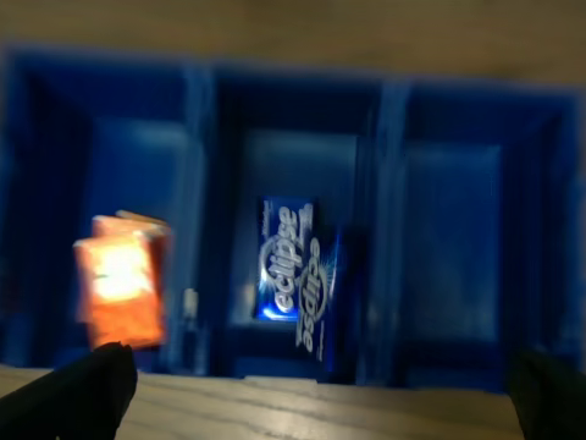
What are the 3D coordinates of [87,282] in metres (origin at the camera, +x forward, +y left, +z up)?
(0.225, 0.111, -0.034)

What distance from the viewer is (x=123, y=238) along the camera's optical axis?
230 millimetres

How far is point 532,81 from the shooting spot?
0.281 metres

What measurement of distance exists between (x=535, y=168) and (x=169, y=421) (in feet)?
0.904

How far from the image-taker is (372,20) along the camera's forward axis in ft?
0.960

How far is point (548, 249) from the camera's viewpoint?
20.9 centimetres

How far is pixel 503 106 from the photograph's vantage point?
21.1cm

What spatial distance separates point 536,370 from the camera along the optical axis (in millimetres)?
83

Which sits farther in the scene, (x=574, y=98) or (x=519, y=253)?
(x=519, y=253)

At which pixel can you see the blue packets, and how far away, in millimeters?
[300,275], 239 millimeters

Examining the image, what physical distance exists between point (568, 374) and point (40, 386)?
0.325ft

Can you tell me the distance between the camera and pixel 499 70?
0.283 metres

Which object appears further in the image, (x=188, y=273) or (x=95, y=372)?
(x=188, y=273)

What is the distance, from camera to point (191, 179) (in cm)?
19.8

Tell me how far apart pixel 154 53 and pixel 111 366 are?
0.261 m

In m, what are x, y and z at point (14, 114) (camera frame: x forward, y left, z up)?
(0.198, 0.131, 0.050)

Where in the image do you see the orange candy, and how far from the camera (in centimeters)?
[120,287], 22.1 centimeters

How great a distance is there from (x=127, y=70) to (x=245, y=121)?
0.265 feet

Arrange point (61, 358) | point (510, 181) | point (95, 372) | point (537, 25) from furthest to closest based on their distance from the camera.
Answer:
point (537, 25), point (510, 181), point (61, 358), point (95, 372)
